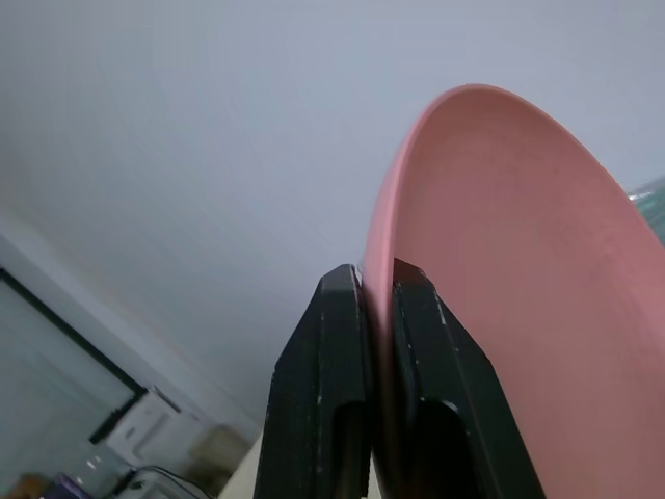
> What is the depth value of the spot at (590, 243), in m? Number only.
0.195
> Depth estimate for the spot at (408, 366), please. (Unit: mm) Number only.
63
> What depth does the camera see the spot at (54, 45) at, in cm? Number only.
84.3
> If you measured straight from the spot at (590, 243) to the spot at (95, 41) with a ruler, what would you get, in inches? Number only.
37.7
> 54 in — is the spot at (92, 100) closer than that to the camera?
Yes
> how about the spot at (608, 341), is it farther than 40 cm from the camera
No
